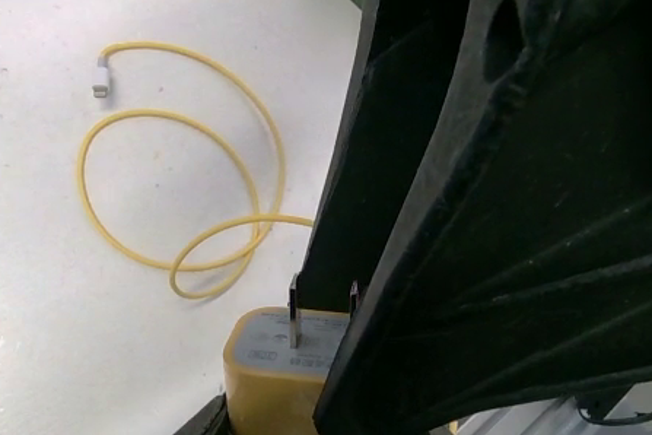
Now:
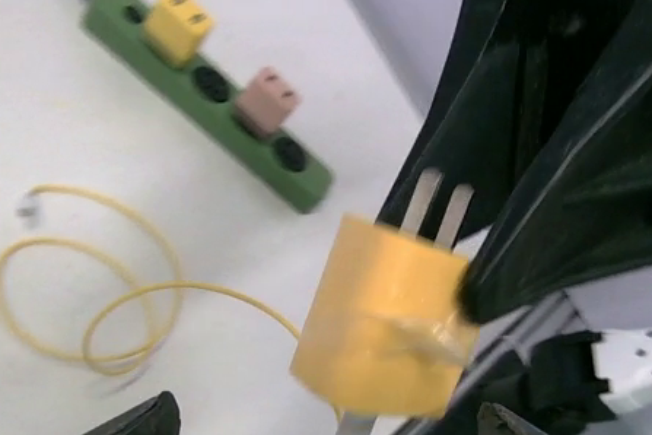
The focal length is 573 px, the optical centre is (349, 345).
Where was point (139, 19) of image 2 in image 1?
out of view
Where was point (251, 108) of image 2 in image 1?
out of view
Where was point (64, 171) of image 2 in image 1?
[143, 21]
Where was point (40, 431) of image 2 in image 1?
[134, 346]
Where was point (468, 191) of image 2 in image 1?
moved
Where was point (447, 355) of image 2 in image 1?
moved
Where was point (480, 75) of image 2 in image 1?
moved
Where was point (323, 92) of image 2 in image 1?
out of view
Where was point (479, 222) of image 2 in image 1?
moved
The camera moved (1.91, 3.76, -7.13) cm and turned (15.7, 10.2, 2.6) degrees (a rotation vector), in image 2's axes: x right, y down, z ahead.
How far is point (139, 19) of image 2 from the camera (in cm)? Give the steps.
In image 1: out of view, so can't triangulate
Depth by eye ≈ 47.5 cm
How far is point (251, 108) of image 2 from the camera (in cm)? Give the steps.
In image 1: out of view, so can't triangulate
Depth by eye ≈ 48.4 cm
